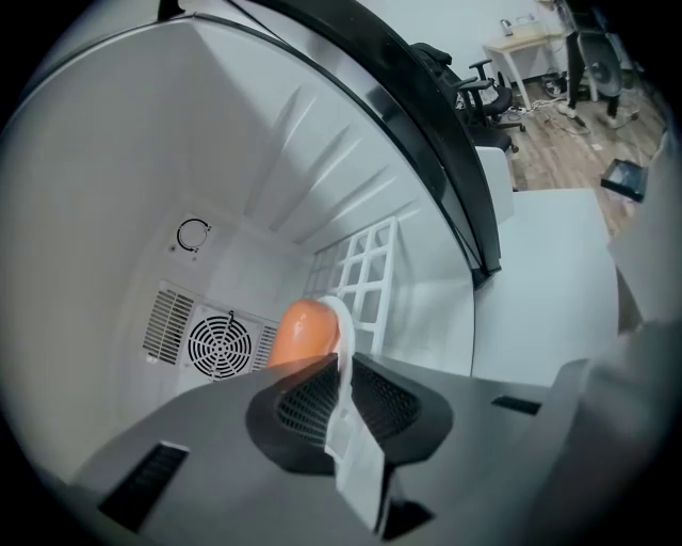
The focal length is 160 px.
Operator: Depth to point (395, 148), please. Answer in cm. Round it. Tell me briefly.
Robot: About 10 cm from the camera.
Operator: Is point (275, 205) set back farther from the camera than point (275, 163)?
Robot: Yes
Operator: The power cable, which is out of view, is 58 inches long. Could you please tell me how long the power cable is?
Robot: The power cable is 58 inches long.
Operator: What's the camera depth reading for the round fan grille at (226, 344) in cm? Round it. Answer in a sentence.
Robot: That's 17 cm.
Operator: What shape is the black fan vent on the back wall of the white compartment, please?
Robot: Round
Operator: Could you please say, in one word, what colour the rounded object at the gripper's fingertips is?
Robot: Orange
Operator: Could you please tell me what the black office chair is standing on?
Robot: The wood-look floor
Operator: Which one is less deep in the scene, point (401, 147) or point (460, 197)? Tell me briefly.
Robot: Going with point (401, 147).
